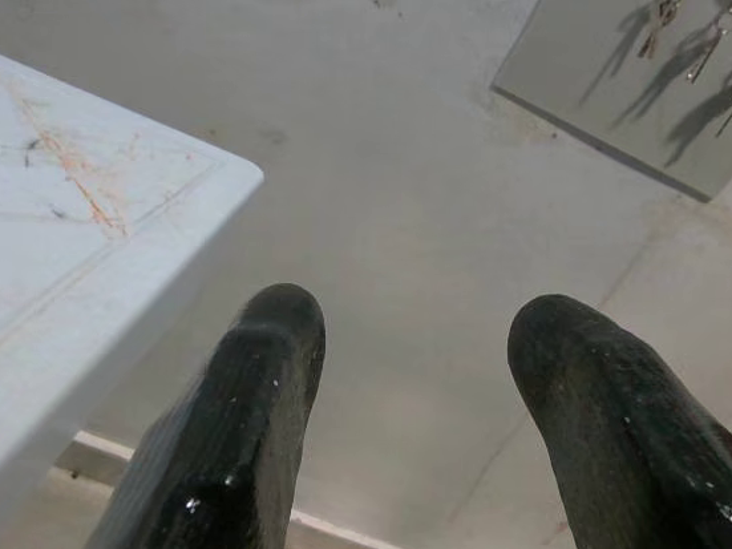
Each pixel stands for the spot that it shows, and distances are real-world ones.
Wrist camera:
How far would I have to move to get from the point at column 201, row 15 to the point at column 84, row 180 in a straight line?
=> ~34.1cm
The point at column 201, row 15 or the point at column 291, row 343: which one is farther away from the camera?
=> The point at column 201, row 15
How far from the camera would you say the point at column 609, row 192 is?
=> ~64.1cm
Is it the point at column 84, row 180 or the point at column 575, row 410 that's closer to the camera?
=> The point at column 575, row 410
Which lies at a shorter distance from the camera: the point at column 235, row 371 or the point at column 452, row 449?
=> The point at column 235, row 371
